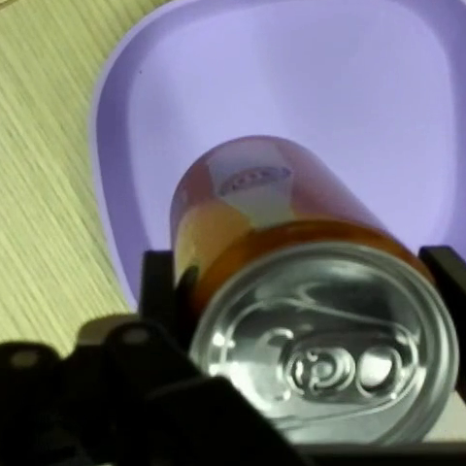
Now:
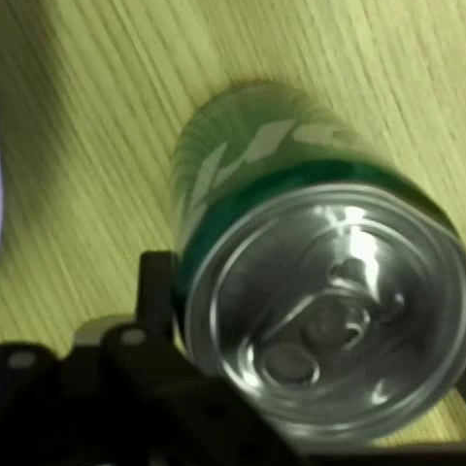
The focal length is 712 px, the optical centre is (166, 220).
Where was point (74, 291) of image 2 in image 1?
out of view
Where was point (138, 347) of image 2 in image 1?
on the gripper
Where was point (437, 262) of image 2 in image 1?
moved
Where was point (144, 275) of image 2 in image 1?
on the gripper
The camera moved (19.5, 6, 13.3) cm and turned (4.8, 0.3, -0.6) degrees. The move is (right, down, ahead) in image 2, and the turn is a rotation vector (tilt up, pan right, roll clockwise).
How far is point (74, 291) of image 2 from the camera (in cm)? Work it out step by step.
Same point in image 1: out of view, so can't triangulate
Depth by eye ≈ 24.1 cm
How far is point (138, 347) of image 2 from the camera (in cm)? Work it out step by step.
Same point in image 1: it moves with the camera, so can't triangulate
Depth by eye ≈ 12.0 cm
